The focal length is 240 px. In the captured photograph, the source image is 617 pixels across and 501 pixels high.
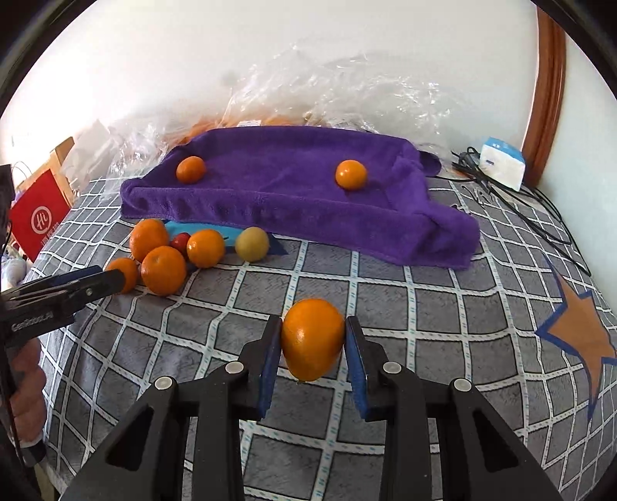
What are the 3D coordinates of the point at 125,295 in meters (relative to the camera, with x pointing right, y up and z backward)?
(-0.166, -0.028, -0.161)

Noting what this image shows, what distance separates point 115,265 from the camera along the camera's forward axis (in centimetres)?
15.2

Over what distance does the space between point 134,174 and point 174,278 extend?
1.047 ft

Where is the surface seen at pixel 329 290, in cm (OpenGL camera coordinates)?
(1.1, -1.9, -16.7)

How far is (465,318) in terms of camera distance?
14.5cm

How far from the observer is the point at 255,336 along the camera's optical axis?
0.470 ft

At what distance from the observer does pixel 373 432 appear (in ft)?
0.328

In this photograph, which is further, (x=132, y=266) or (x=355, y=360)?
(x=132, y=266)

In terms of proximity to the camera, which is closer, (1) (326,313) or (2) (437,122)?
(1) (326,313)

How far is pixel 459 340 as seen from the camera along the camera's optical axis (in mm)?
135

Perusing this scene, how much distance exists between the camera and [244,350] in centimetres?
8.6

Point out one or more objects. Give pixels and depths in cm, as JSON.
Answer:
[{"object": "orange", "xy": [312, 338], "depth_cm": 9.6}, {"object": "purple towel", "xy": [269, 184], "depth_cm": 25.8}, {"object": "grey checked bedcover", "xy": [386, 293], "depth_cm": 16.3}]

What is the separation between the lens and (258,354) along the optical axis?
83 mm

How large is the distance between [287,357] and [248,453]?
0.064m

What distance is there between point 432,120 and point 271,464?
19.41 inches

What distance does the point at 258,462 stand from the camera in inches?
3.52

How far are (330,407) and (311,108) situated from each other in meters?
0.460

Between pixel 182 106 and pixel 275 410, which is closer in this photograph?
pixel 275 410
